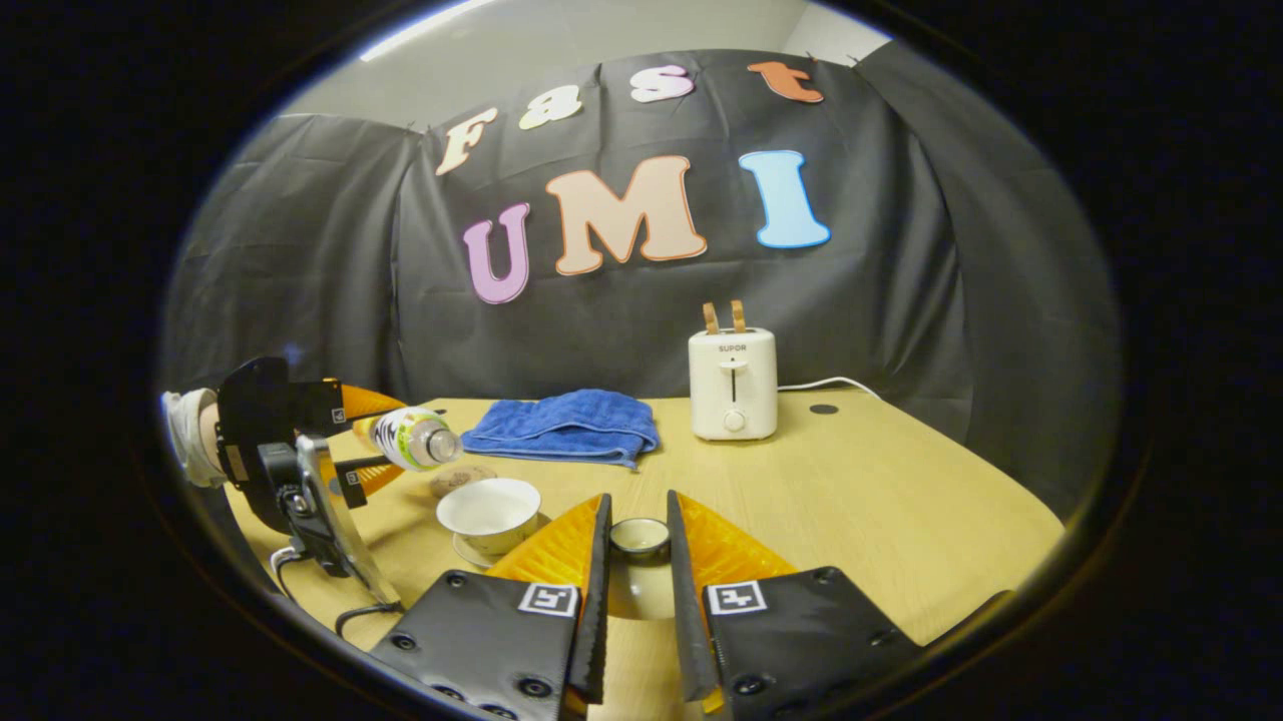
### What is the camera-relative position of the white toaster, in cm, with the axes x forward, y left, z up?
(41.6, -11.7, 1.9)

